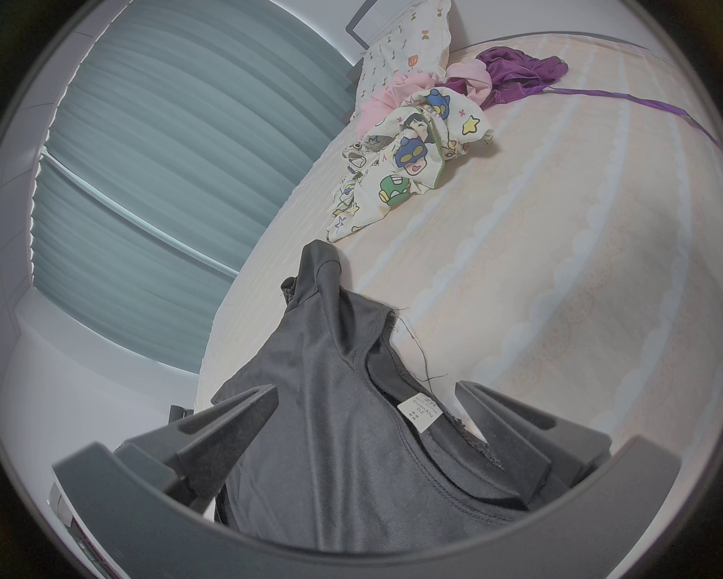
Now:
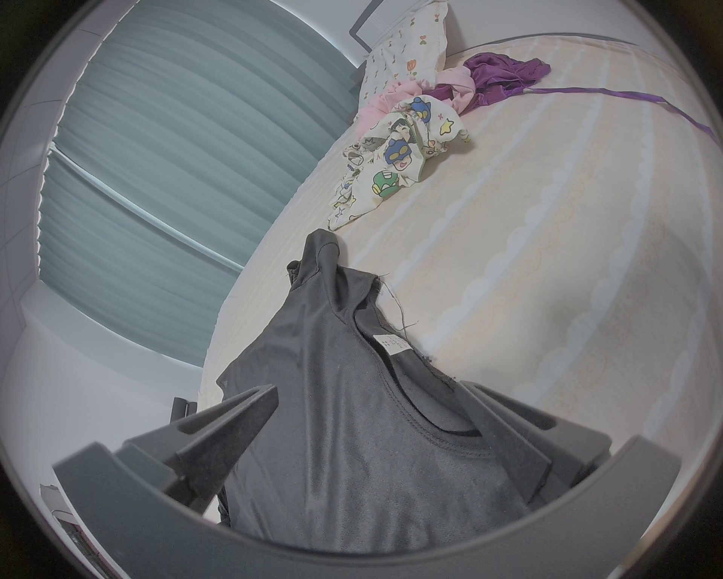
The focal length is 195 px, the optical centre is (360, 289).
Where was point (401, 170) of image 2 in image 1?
[413, 175]
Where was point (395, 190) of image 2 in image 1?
[406, 197]
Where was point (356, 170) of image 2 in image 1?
[357, 172]
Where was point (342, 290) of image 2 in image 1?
[347, 322]
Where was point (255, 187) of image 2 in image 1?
[248, 190]
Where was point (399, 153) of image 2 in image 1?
[413, 154]
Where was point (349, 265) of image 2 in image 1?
[354, 288]
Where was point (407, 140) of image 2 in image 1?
[423, 139]
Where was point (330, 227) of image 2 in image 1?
[329, 239]
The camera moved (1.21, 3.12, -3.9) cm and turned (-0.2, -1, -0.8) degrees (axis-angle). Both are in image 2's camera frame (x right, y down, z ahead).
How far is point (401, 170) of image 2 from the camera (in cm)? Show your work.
Match in image 1: (413, 175)
Lens distortion: too large to triangulate
Estimated depth ≈ 24.6 cm
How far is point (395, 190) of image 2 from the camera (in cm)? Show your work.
Match in image 1: (406, 197)
Lens distortion: too large to triangulate
Estimated depth ≈ 28.2 cm
